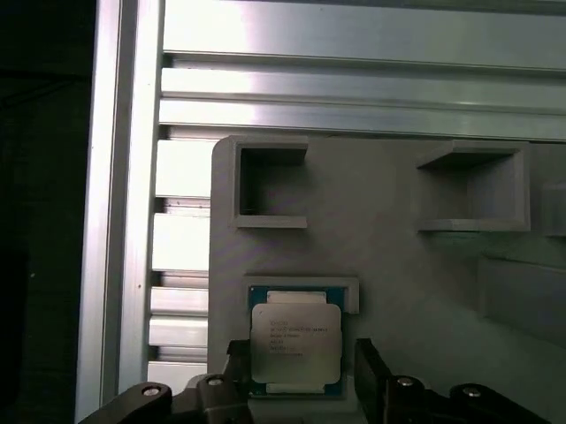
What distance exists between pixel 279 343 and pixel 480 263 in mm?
113

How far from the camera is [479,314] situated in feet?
0.600

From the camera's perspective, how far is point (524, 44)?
0.636 feet

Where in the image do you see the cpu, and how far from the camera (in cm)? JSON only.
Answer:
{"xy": [295, 331], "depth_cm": 16.7}

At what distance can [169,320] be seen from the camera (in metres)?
0.189

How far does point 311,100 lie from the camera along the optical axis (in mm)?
193

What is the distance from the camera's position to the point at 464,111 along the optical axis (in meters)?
0.193

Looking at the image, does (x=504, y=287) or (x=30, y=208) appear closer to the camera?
(x=504, y=287)

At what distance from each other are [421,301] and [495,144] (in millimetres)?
85

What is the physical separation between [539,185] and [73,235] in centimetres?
111.9

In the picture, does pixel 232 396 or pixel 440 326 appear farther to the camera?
pixel 440 326

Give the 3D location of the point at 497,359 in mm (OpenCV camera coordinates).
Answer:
(114, 76, 183)

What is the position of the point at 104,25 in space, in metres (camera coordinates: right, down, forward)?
(-0.097, -0.105, 0.191)

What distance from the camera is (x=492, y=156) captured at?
15.4 centimetres

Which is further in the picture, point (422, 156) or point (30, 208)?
point (30, 208)

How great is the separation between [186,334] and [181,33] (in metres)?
0.165

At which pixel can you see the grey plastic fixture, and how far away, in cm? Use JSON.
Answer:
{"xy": [389, 255], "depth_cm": 18.4}

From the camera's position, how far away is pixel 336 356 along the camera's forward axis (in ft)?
0.550

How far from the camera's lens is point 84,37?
1019 millimetres
